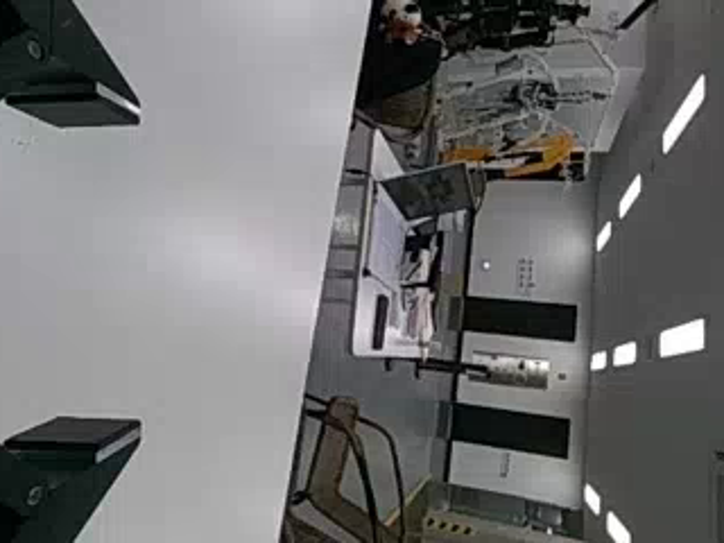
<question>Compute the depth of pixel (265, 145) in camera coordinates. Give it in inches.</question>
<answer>approximately 20.2 in</answer>
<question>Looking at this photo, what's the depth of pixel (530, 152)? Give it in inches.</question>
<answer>approximately 240.7 in</answer>
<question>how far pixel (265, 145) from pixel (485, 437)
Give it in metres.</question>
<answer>approximately 9.322 m</answer>
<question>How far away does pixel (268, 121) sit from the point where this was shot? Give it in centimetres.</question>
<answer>approximately 51.2 cm</answer>
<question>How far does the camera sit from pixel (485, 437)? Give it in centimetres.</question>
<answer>approximately 895.8 cm</answer>
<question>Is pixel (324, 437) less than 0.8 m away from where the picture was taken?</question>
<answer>no</answer>
